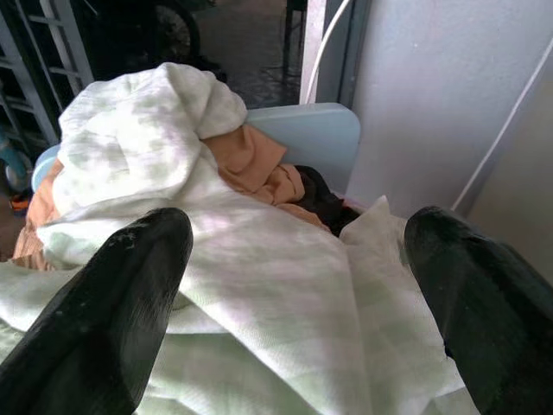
(1) Taking the pale green cloth at <259, 285> as the closer one, how much farther is the point at <79, 188>, in centimeters?
Solution: 9.8 centimeters
(2) What's the camera depth reading for the point at <206, 379>, in centimeters?
Solution: 12.0 centimeters
(3) Estimate the extra distance from the camera to the point at <362, 35> compared with the point at <451, 258>. In centimeters, please.
Solution: 60.6 centimeters
